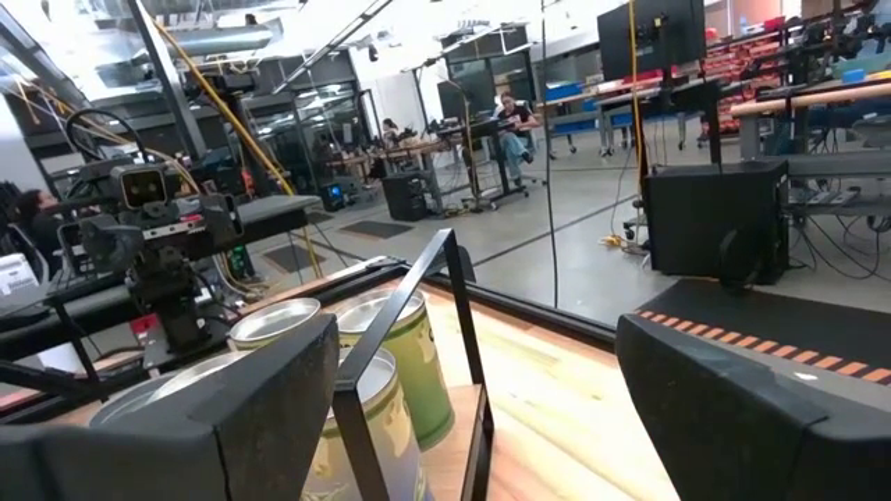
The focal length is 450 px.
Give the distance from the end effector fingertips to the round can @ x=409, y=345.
18.5cm
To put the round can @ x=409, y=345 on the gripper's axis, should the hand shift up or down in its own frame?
down
